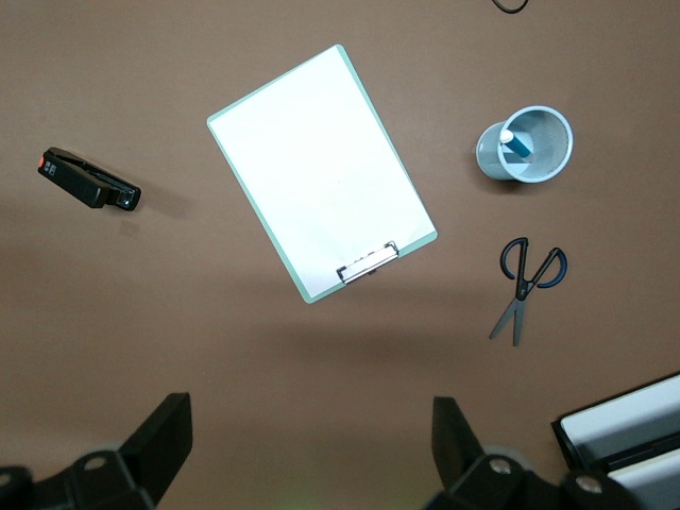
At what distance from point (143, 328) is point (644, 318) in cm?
76.4

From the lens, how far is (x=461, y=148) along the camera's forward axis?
58.9 cm

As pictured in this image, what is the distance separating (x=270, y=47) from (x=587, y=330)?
626 millimetres

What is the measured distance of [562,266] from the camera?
0.60 meters

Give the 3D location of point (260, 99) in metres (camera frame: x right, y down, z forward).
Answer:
(-0.117, -0.226, 0.589)

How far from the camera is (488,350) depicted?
625 mm

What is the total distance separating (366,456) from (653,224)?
55.7cm

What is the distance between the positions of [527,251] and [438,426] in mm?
527

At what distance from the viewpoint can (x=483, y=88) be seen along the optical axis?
1.893 ft

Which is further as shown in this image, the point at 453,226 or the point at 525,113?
the point at 453,226

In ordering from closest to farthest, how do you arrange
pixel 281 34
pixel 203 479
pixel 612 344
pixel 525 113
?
1. pixel 525 113
2. pixel 281 34
3. pixel 612 344
4. pixel 203 479

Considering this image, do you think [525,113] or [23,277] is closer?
[525,113]

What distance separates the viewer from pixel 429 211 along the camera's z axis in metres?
0.60

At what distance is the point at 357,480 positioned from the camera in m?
0.66

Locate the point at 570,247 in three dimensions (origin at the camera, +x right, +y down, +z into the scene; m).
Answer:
(0.334, -0.014, 0.601)

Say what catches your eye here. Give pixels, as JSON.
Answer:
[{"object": "blue marker", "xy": [512, 143]}]

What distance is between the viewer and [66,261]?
630mm

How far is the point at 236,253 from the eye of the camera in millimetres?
620
